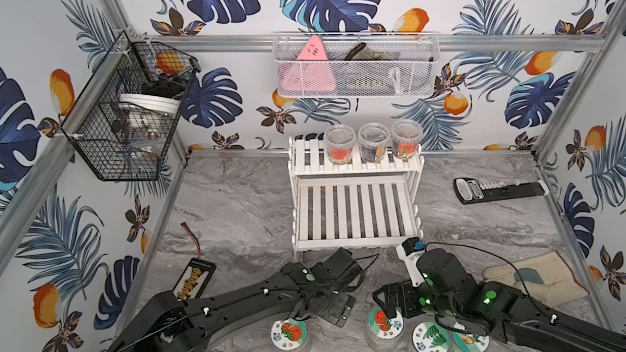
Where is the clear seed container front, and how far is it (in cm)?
(339, 139), 79.5 cm
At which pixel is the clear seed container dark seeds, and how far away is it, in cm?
(374, 136), 80.1 cm
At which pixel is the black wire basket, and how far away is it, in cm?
(120, 129), 94.4 cm
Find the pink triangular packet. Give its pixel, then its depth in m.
(311, 72), 0.962 m
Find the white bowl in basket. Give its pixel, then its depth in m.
(158, 104), 0.813 m
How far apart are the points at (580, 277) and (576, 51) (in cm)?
59.9
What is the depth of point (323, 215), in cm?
92.8
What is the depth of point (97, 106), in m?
0.783
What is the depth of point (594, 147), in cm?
101.7
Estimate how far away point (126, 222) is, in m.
0.978
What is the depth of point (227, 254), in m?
1.007
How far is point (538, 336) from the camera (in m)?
0.524
